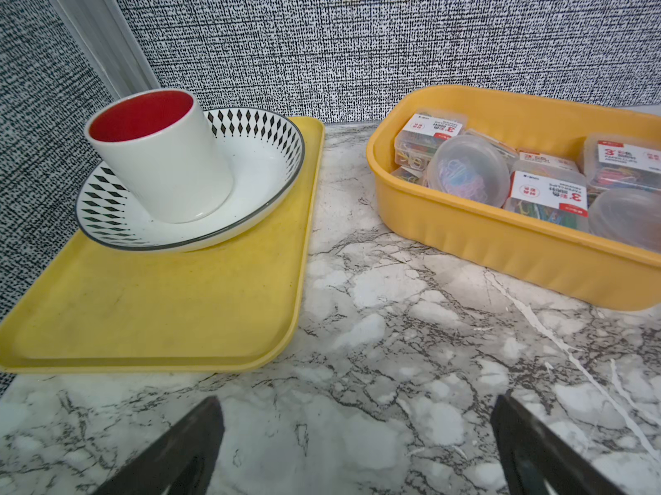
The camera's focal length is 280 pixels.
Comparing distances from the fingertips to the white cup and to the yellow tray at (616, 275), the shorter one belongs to the yellow tray.
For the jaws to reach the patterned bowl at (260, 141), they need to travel 10.5 cm to the left, 5.1 cm up and 27.1 cm forward.
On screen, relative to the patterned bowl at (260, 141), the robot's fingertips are lower.
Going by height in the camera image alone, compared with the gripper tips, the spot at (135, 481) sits lower.
